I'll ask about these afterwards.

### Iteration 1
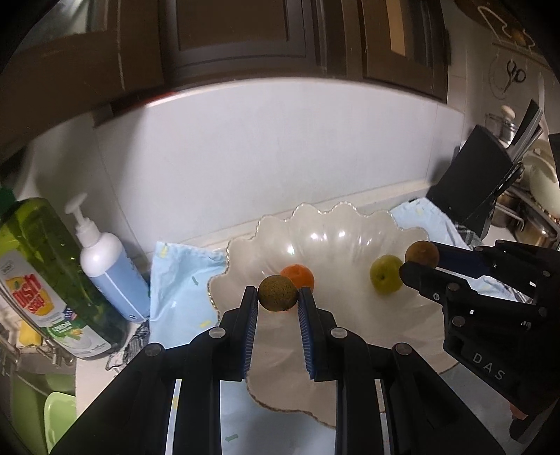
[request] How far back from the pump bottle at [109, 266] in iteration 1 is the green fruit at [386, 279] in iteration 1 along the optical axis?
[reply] approx. 5.5 centimetres
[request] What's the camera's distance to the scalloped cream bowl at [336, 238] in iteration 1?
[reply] approx. 30.4 centimetres

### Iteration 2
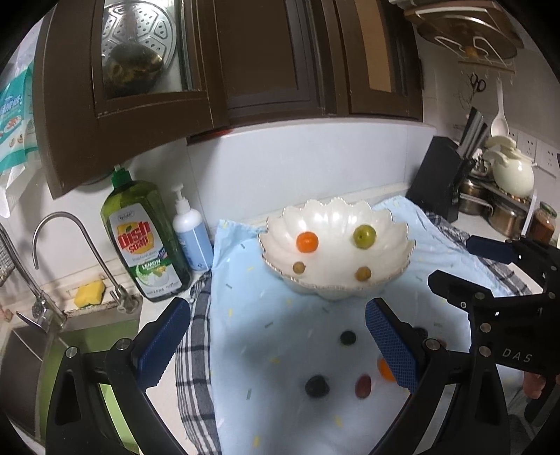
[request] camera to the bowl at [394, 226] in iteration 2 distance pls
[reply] approx. 38.7 centimetres
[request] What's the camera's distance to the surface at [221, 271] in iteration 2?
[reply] approx. 40.8 centimetres

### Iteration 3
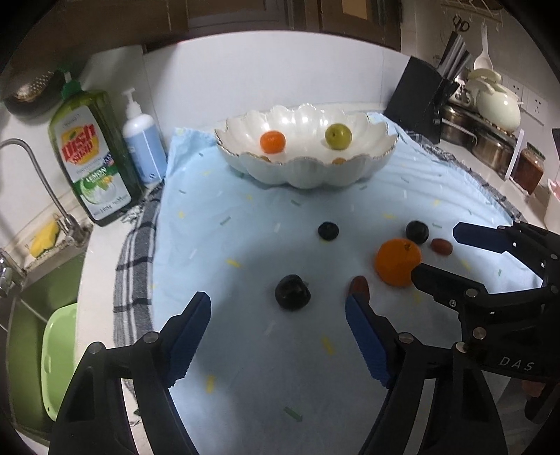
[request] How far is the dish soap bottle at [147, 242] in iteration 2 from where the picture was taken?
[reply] approx. 30.2 centimetres
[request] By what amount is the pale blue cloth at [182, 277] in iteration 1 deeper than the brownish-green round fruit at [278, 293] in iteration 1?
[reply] approx. 15.8 centimetres

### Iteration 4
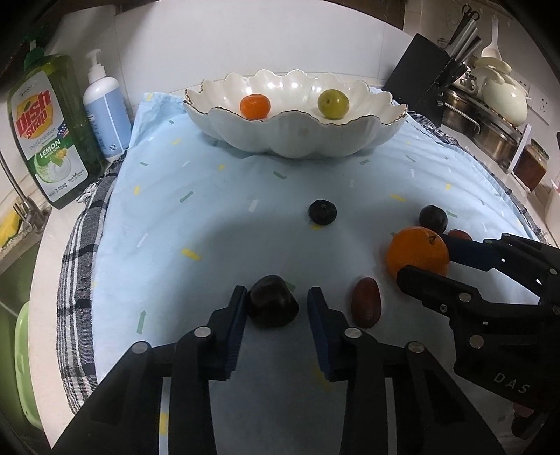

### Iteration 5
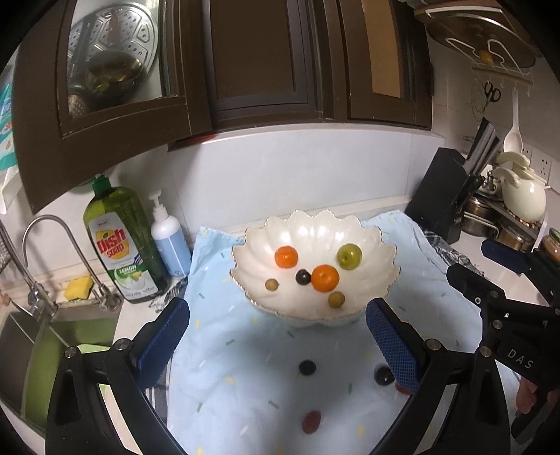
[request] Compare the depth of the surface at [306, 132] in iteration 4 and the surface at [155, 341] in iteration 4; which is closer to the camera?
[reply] the surface at [155, 341] in iteration 4
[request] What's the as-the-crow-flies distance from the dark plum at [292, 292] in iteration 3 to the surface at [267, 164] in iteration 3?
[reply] approx. 13.8 centimetres
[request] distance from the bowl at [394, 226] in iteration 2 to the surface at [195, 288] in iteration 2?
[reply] approx. 41.0 centimetres
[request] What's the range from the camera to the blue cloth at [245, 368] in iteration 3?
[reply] approx. 13.7 centimetres
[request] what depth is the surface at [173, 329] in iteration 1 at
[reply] approx. 23.1 centimetres
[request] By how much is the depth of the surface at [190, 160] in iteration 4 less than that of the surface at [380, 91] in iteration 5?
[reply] 21.4 centimetres
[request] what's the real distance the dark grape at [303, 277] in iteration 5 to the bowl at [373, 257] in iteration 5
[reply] approx. 14.1 centimetres
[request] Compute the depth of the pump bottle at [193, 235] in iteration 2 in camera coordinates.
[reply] approx. 36.7 centimetres
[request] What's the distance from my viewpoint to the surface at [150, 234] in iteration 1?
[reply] approx. 25.1 centimetres
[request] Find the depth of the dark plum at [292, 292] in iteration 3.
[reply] approx. 16.2 centimetres
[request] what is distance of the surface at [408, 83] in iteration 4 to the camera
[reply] approx. 34.0 centimetres
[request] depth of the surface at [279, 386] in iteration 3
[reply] approx. 12.6 centimetres
